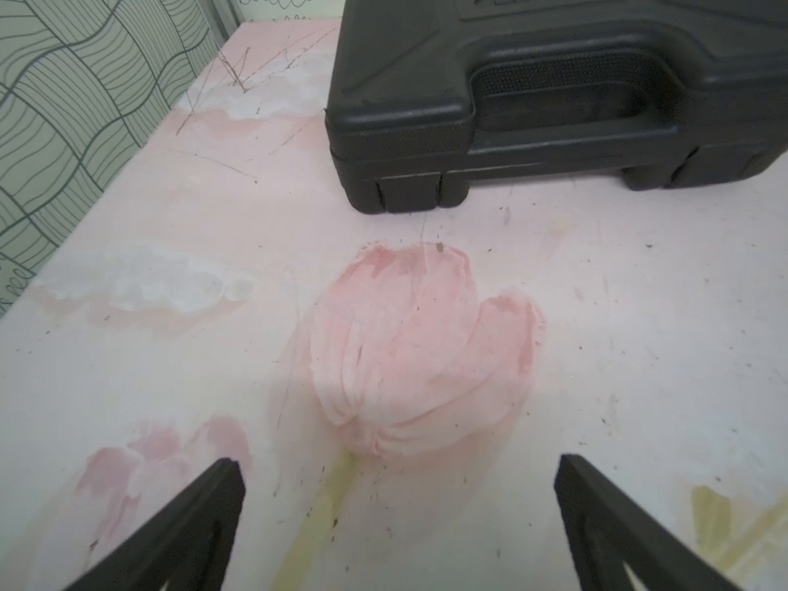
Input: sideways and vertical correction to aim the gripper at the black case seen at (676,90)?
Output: right by 0.124 m and up by 0.095 m
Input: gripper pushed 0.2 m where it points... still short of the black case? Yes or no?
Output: no
